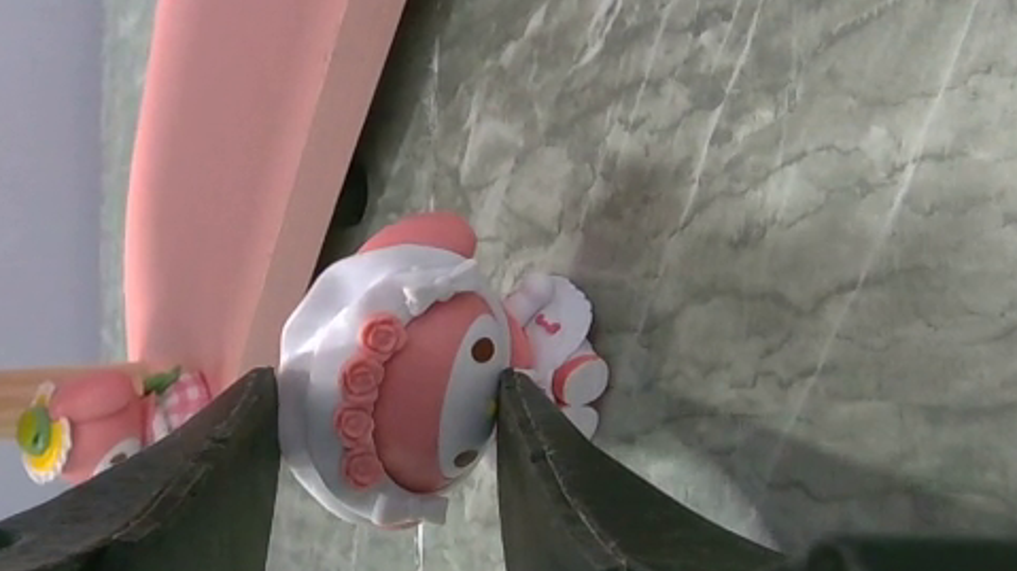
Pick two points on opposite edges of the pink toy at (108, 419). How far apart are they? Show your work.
Real size ≈ 6.1 cm
Endpoints: (20, 445), (206, 392)
Size in pixels = √((206 − 20)² + (445 − 392)²) = 193 px
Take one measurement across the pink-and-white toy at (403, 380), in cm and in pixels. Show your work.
Real size ≈ 6.4 cm
Endpoints: (283, 450), (570, 284)
Size in pixels = √((570 − 283)² + (450 − 284)²) = 332 px
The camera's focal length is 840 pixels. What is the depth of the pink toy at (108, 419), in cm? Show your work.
Distance from the camera = focal length × real size ÷ size in pixels = 840 × 6.1 ÷ 193 = 26.5 cm
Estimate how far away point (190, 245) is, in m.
0.321
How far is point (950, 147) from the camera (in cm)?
10.7
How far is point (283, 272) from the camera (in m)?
0.246
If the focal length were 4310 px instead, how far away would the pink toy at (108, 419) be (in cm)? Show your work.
Distance from the camera = focal length × real size ÷ size in pixels = 4310 × 6.1 ÷ 193 = 136.2 cm
